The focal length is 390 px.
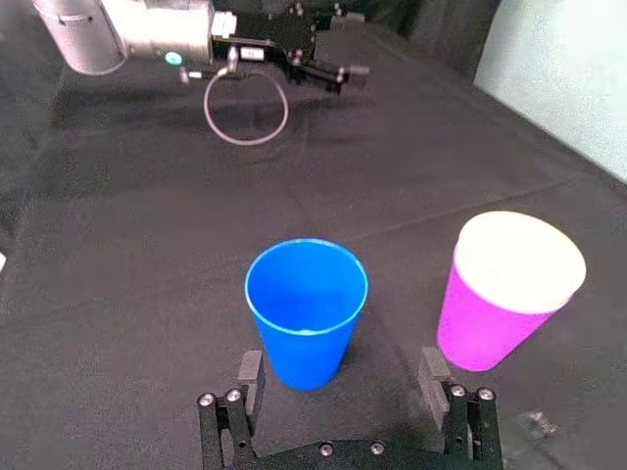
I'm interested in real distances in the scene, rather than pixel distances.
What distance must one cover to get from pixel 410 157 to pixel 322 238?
0.557 feet

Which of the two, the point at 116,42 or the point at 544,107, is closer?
the point at 116,42

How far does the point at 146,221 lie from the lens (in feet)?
1.158

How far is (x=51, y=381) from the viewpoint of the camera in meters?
0.243

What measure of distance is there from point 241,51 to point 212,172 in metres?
0.124

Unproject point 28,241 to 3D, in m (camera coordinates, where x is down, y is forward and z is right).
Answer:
(0.000, 0.330, -0.249)

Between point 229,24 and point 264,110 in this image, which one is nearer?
point 229,24

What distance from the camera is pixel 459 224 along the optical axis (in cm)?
36.2

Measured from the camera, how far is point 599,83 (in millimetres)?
678

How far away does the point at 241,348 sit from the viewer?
0.867 feet

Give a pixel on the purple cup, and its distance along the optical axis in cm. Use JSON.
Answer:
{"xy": [498, 316], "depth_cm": 20.0}

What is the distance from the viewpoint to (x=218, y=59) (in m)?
0.368

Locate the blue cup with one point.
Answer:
(307, 324)

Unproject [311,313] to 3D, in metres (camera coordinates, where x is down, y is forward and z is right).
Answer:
(0.049, 0.263, -0.004)

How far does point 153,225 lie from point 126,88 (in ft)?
1.018

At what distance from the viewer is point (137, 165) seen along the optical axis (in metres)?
0.415

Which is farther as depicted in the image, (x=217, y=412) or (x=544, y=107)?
(x=544, y=107)

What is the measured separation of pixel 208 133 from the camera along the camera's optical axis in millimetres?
467

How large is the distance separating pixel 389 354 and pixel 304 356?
87 mm
